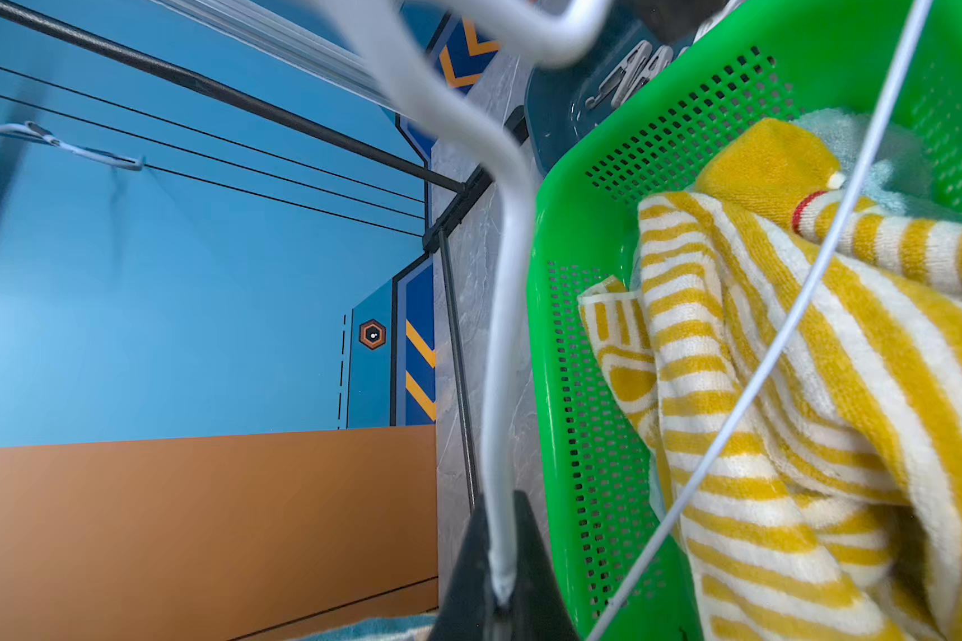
Query: Is the gap between the fingertips and the cloth at pixel (868, 516) smaller than 8 centimeters? Answer yes or no.
Result: No
